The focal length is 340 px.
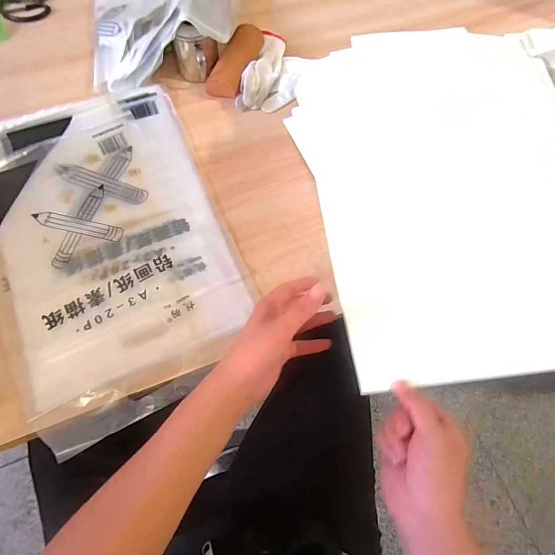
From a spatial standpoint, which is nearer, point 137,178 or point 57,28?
point 137,178

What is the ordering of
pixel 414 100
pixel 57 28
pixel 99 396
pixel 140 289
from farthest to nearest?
1. pixel 57 28
2. pixel 414 100
3. pixel 140 289
4. pixel 99 396

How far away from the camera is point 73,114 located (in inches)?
23.56

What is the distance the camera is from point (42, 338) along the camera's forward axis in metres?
0.478

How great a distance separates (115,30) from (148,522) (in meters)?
0.774

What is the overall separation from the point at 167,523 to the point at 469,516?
128.1 centimetres

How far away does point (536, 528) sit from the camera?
112.3 centimetres

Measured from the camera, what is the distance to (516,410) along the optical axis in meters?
1.235

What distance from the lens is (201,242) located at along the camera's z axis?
1.811 ft

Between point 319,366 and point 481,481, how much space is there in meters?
1.060

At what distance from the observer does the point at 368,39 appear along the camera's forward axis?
1.826ft

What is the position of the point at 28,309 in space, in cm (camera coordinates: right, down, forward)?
(-35.9, 4.6, 49.0)

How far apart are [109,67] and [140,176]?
0.757 feet

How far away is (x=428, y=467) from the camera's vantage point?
306 mm

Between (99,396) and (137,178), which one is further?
(137,178)

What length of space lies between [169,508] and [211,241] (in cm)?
36.7

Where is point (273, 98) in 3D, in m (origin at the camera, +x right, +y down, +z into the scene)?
(-0.009, -0.345, 0.657)

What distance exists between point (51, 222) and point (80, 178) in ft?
0.288

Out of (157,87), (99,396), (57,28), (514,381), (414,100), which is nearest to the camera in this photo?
(99,396)

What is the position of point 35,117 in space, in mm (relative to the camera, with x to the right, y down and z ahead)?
(-421, -279, 593)

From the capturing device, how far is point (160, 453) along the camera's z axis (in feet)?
0.974

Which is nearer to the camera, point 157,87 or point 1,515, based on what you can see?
point 157,87

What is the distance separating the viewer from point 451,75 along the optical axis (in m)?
0.538
